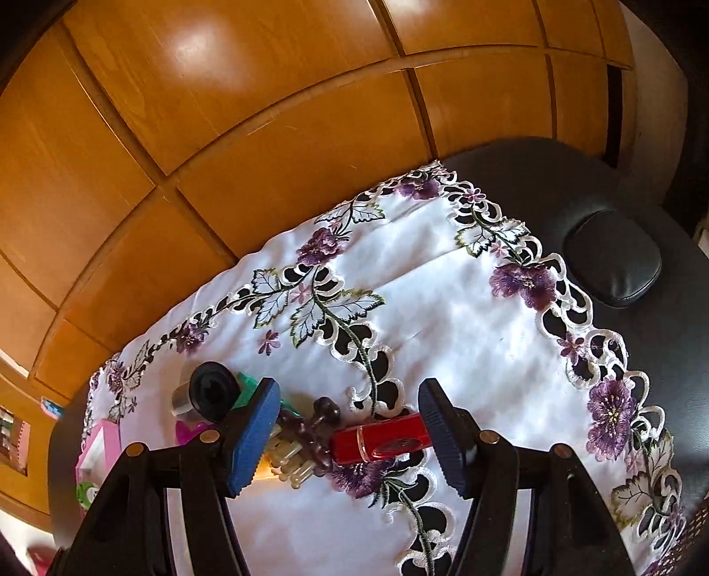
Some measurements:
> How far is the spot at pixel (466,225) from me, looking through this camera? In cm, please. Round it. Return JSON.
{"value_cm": 25}
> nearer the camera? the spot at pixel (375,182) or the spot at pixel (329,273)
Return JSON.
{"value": "spot at pixel (329,273)"}
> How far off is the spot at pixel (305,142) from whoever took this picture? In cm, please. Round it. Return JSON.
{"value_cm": 32}
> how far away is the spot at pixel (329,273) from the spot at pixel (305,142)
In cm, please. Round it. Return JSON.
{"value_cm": 20}
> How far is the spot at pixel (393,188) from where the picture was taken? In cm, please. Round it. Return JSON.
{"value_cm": 32}
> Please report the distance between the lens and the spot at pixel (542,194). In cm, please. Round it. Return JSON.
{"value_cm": 24}
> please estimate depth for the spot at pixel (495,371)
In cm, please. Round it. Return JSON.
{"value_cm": 17}
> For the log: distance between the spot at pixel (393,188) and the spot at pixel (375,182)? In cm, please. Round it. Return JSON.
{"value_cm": 9}
